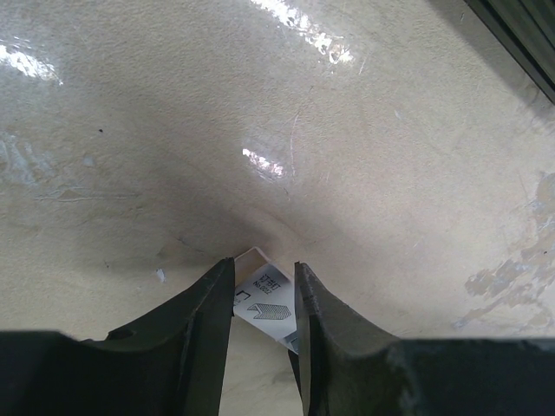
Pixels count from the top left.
The spot at pixel (x=99, y=211) has a depth from the camera of 0.122 m.
In this image, the depth of the spot at pixel (x=285, y=97) is roughly 0.123 m.
Of the spot at pixel (x=120, y=35) and the spot at pixel (x=473, y=277), the camera is farther from the spot at pixel (x=473, y=277).
The depth of the spot at pixel (x=251, y=109) is 0.121 m.
From the lens, the spot at pixel (x=203, y=335) is about 0.082 m away.
Along the camera's viewing axis, the spot at pixel (x=18, y=118) is 0.098 m out.
